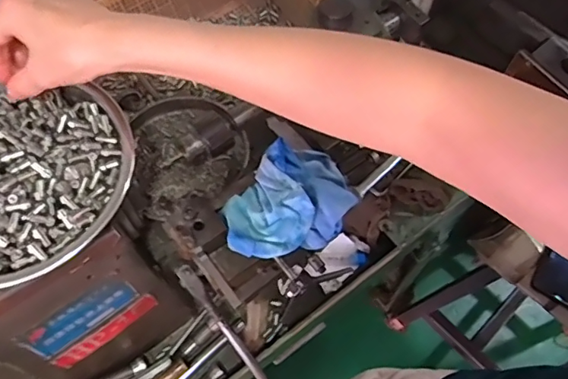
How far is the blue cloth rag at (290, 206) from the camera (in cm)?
48.1
